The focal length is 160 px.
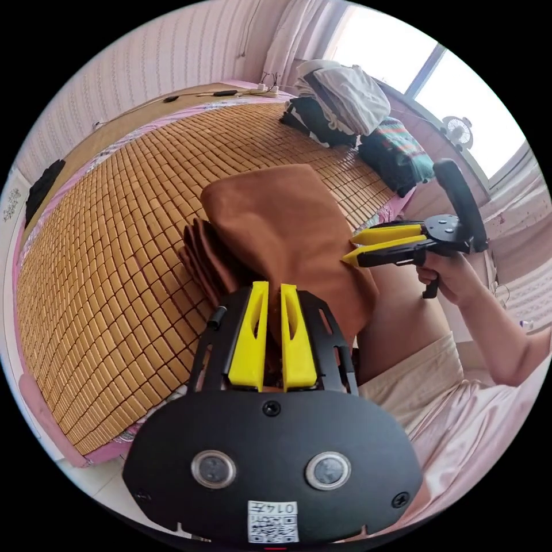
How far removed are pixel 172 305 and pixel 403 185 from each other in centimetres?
83.4

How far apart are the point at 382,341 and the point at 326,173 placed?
47.2 centimetres

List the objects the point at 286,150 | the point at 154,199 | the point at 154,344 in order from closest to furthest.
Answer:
the point at 154,344 < the point at 154,199 < the point at 286,150

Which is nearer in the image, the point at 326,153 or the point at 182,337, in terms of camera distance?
the point at 182,337

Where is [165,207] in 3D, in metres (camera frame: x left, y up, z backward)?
(0.250, 0.163, -0.283)

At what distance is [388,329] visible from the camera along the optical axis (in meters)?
0.24

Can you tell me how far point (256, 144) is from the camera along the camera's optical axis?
405mm

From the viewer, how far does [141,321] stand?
8.30 inches

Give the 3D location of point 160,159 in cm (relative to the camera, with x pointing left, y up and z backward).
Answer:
(35.7, 36.9, -32.1)

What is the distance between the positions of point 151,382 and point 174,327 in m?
0.11

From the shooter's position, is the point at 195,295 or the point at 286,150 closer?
the point at 195,295

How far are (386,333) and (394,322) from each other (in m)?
0.03

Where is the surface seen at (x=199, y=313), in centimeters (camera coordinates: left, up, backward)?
(12.7, -5.1, -23.9)

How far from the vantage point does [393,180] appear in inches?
18.36

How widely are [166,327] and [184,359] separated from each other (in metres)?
0.06

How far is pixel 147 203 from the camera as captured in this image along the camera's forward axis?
27.7 centimetres

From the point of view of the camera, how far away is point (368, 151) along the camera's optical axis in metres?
0.47

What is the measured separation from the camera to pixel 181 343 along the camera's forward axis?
0.713 feet

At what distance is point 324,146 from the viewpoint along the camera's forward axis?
0.48 m

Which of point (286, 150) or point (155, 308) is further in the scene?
point (286, 150)

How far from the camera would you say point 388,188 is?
487 mm

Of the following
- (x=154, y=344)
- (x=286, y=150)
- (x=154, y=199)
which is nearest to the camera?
(x=154, y=344)

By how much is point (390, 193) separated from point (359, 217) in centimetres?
28.9
